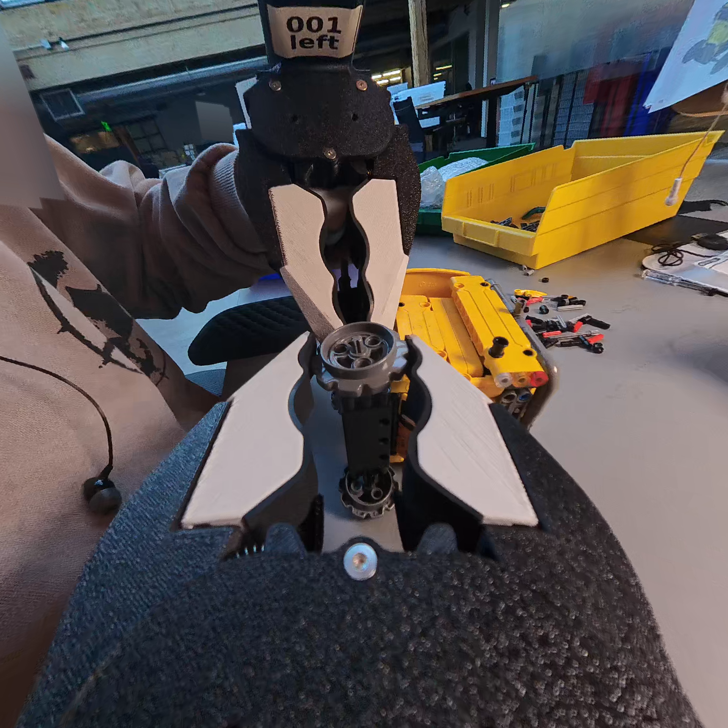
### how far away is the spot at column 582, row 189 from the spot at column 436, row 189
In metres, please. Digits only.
0.263

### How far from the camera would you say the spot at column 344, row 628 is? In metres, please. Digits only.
0.044

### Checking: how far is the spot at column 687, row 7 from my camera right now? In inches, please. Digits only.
109.0

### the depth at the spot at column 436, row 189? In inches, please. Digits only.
22.0

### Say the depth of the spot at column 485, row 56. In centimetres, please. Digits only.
495.3

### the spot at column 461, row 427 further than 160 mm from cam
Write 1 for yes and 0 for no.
0

